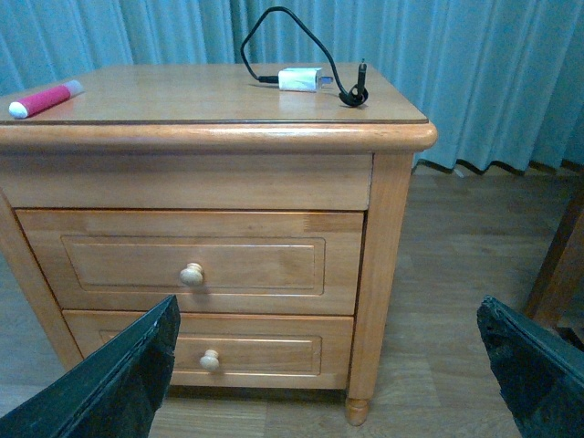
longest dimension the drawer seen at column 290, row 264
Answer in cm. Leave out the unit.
37.3

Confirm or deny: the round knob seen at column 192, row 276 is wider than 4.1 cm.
No

